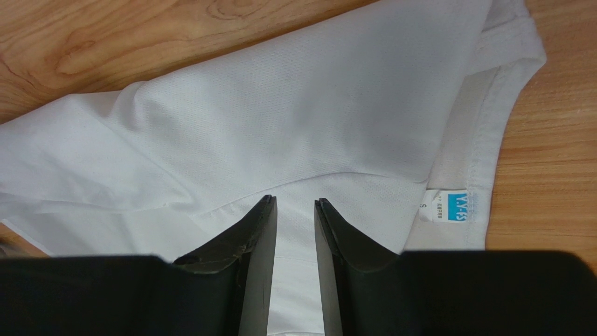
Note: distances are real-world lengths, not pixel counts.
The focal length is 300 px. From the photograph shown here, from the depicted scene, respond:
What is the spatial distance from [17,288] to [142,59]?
6.47 inches

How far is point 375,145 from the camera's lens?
6.48 inches

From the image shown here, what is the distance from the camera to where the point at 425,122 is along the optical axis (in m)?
0.147

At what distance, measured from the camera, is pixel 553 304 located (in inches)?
1.21

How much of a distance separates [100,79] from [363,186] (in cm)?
17.8

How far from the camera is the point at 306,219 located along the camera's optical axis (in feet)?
0.731

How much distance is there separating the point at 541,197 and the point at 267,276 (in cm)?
15.0

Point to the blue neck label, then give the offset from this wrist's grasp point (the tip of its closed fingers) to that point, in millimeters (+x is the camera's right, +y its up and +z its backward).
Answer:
(456, 207), offset (96, -7, -28)

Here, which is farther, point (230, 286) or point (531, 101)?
point (531, 101)

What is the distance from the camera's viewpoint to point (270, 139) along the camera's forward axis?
17.8cm

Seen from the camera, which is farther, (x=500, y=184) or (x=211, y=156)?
(x=211, y=156)

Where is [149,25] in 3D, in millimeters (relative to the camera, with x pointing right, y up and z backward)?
(-75, 73, -153)

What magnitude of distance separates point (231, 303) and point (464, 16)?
5.01 inches

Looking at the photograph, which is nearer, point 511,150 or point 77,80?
point 511,150

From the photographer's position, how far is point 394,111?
0.486 ft

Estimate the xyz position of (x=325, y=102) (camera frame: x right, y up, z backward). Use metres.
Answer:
(0.016, 0.033, -0.155)

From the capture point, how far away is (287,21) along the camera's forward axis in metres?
0.133

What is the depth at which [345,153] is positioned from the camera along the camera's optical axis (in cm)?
17.3
